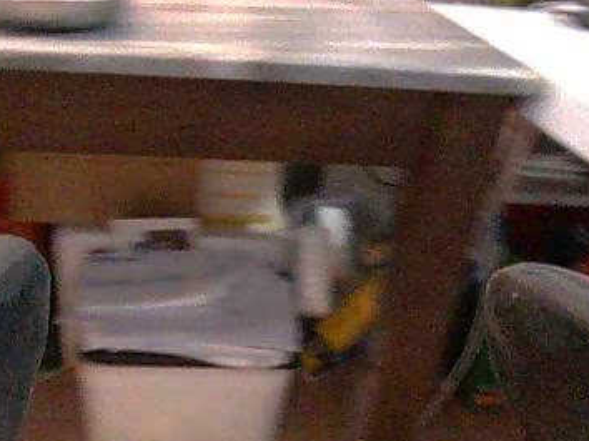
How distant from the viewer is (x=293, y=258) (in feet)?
3.646

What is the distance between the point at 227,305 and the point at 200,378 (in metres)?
0.114

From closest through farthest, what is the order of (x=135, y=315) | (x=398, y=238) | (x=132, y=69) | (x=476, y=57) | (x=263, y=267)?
(x=132, y=69) < (x=476, y=57) < (x=398, y=238) < (x=135, y=315) < (x=263, y=267)

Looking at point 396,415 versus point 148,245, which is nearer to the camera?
point 396,415

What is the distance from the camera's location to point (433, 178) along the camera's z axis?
23.97 inches

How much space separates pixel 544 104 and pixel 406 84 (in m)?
0.118

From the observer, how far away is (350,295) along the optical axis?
109.4cm

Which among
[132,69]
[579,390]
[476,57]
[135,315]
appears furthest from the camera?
[135,315]

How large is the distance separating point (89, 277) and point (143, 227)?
0.116 m

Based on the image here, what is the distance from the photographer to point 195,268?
3.441 ft

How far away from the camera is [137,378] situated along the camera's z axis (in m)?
0.941

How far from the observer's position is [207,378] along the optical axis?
95.3 cm

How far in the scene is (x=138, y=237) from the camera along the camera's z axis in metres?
1.050

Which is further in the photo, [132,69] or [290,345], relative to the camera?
[290,345]

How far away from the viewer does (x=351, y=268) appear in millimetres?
1125

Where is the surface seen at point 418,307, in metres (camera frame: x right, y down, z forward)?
(0.122, 0.086, 0.684)

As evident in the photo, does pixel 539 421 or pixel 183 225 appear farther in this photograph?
pixel 183 225

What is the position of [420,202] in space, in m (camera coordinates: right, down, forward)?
(0.112, -0.016, 0.626)

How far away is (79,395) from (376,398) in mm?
628

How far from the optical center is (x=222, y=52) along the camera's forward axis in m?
0.516

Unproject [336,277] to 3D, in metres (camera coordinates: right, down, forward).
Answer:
(0.067, 0.093, 1.114)

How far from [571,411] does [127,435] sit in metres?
1.016

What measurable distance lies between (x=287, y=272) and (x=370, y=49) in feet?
1.952
